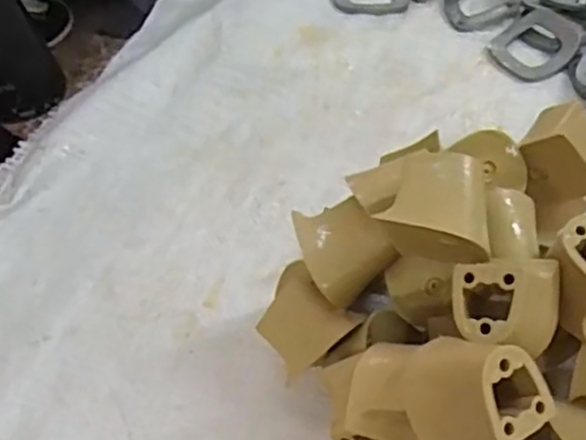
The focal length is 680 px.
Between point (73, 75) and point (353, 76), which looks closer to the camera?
point (353, 76)

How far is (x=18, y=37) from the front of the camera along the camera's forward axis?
0.543 metres

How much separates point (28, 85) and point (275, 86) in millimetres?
189

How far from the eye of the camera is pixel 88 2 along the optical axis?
649 mm

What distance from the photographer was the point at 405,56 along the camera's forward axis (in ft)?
1.726

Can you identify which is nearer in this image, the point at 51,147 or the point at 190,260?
the point at 190,260

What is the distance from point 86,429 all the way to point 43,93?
301mm

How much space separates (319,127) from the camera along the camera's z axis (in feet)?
1.615

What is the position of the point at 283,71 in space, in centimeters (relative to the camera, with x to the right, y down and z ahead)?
(-0.5, -11.0, 52.2)

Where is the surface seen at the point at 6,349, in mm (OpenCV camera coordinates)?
(-157, 73, 410)

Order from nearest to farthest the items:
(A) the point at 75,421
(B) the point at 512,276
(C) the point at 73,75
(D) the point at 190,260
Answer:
(B) the point at 512,276
(A) the point at 75,421
(D) the point at 190,260
(C) the point at 73,75

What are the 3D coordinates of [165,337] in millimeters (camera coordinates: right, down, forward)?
(-69, 65, 395)

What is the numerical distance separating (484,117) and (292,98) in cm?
14.0

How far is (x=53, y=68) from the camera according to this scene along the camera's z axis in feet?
1.895

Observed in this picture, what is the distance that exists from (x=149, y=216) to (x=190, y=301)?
0.082 m

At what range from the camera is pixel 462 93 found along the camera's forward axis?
0.495 meters

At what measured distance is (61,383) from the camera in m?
0.391

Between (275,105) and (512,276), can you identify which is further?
(275,105)

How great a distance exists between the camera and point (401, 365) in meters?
0.258

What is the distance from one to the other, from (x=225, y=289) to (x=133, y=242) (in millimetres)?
75

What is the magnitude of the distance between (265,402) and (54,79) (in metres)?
0.344

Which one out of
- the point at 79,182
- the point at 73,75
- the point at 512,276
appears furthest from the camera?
the point at 73,75

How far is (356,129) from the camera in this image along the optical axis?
488mm
